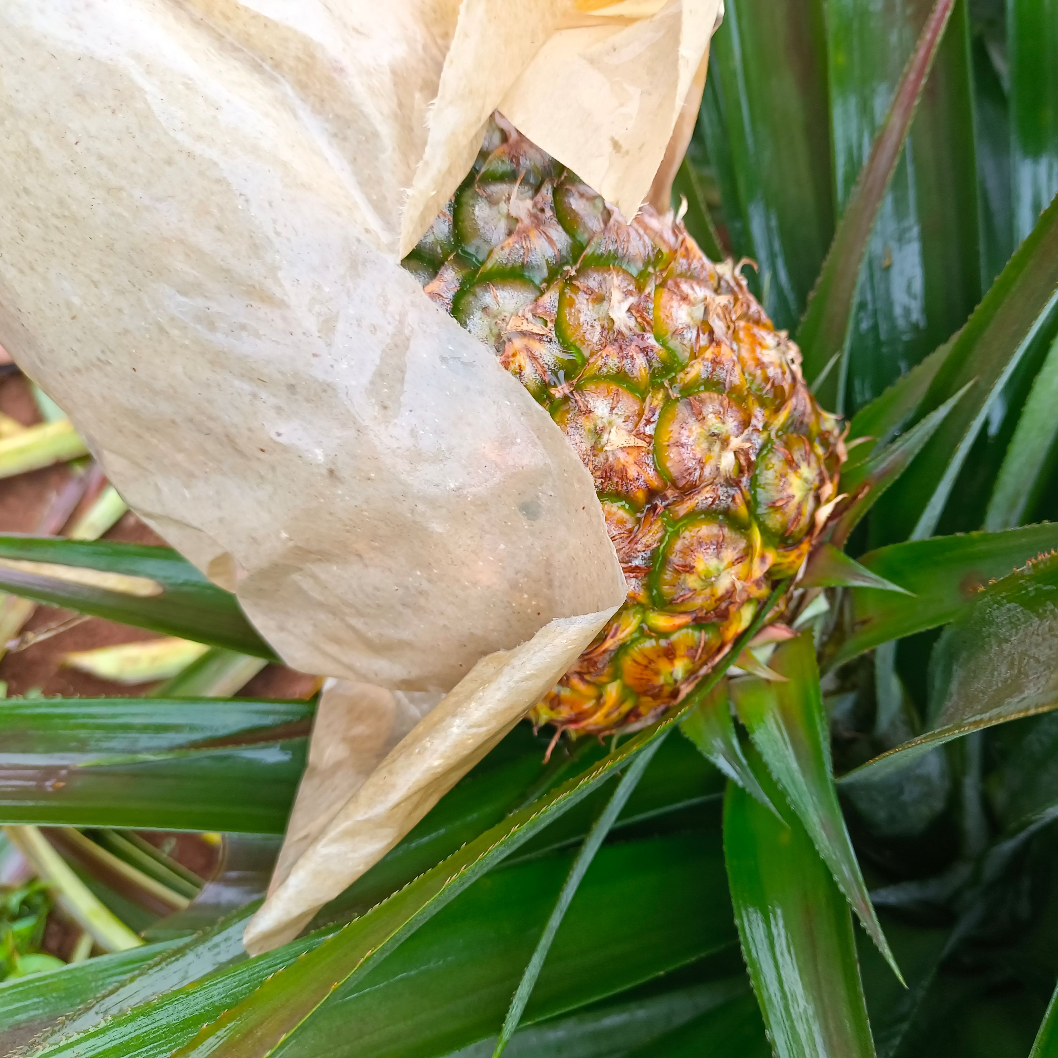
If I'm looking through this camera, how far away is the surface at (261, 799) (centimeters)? 32.3 centimeters
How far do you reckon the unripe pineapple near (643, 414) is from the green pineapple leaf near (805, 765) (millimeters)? 106 millimeters
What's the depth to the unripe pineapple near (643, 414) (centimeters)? 27.1 centimeters
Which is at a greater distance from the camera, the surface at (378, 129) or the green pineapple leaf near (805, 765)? the green pineapple leaf near (805, 765)
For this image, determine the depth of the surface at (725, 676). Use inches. 11.9 inches
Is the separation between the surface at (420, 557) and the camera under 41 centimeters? yep
